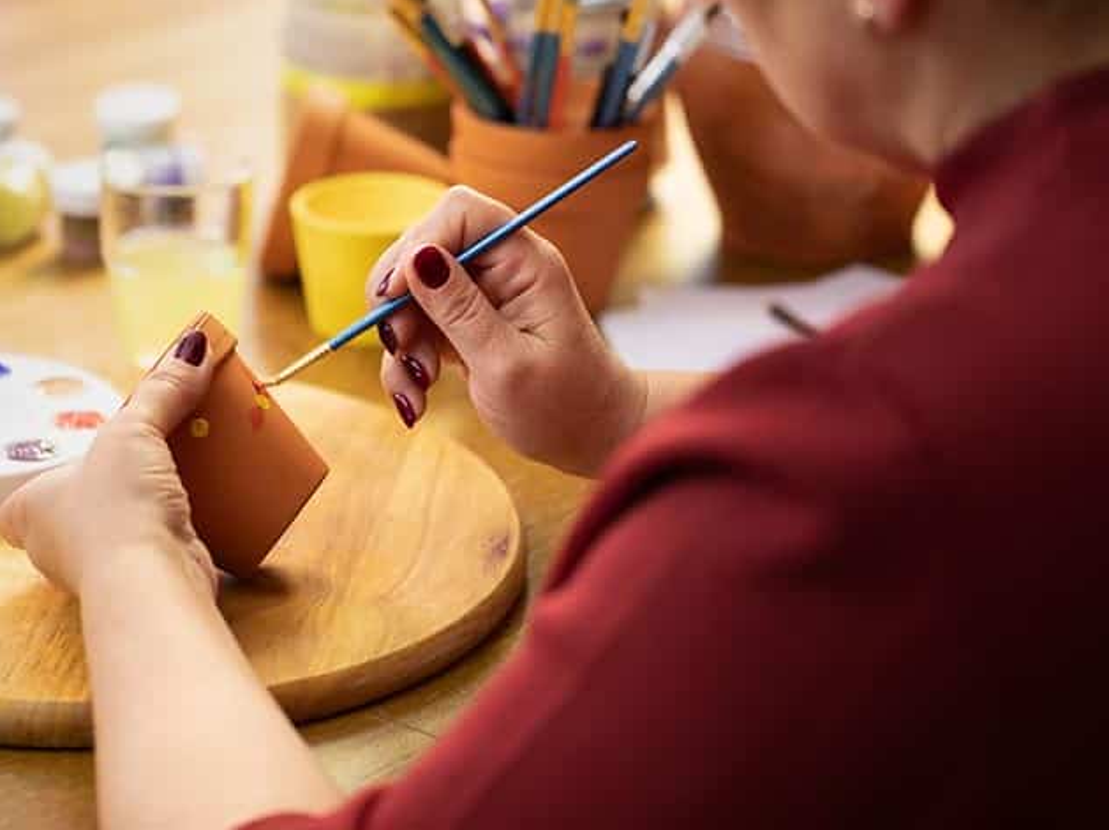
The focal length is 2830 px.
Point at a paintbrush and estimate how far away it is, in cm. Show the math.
Pixel: (461, 259)
Opposite edges: (267, 386), (633, 143)
Size in the image = sqrt((633 - 267)^2 + (386 - 143)^2) = 439 px
Real size: about 19.2 cm
Depth = focal length * real size / size in the image = 2830 * 19.2 / 439 = 123.8 cm
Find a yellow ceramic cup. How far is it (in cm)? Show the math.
Pixel: (351, 238)
Opposite edges: (307, 319), (387, 173)
Size in the image = sqrt((387 - 307)^2 + (319 - 173)^2) = 166 px
Real size: about 8.8 cm
Depth = focal length * real size / size in the image = 2830 * 8.8 / 166 = 150.0 cm
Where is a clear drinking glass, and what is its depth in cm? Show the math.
Pixel: (171, 247)
Opposite edges: (159, 355), (171, 152)
Size in the image = sqrt((171 - 159)^2 + (355 - 152)^2) = 203 px
Real size: about 10.6 cm
Depth = focal length * real size / size in the image = 2830 * 10.6 / 203 = 147.8 cm
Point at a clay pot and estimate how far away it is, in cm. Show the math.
Pixel: (242, 462)
Opposite edges: (214, 318), (256, 570)
Size in the image = sqrt((256 - 214)^2 + (570 - 318)^2) = 255 px
Real size: about 10.7 cm
Depth = focal length * real size / size in the image = 2830 * 10.7 / 255 = 118.7 cm
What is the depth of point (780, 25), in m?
0.99
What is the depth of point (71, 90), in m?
1.87
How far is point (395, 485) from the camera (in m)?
1.29
